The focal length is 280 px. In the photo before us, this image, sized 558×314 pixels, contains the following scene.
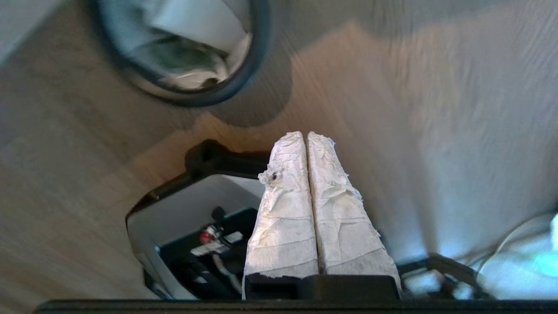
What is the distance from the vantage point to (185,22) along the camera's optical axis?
37.8cm

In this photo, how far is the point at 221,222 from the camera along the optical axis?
545 mm

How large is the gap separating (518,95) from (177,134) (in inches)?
32.49

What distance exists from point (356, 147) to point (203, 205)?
420mm

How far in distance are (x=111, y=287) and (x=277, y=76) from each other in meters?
1.090

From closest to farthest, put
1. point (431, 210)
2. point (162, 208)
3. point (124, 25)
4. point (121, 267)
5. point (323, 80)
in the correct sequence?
point (124, 25) → point (162, 208) → point (323, 80) → point (431, 210) → point (121, 267)

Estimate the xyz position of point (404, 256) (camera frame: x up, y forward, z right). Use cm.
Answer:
(-34.5, 99.1, 43.8)

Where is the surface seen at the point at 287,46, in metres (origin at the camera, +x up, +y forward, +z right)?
(0.240, 0.603, 0.015)

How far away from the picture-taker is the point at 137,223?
1.801ft

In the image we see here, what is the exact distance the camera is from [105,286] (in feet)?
3.683

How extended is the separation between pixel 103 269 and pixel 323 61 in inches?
42.53

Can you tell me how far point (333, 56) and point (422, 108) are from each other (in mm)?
255

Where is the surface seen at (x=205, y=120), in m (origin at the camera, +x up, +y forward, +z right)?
(0.096, 0.703, -0.188)

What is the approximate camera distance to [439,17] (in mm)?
565

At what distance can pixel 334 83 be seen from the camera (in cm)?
64.3

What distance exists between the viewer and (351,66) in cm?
62.4

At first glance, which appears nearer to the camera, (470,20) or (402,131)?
(470,20)

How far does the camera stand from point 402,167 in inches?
30.15

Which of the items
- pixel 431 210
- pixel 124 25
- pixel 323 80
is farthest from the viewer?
pixel 431 210

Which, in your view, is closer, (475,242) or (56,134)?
(56,134)

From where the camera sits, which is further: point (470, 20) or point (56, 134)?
point (56, 134)

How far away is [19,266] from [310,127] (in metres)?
1.234

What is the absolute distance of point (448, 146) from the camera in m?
0.730
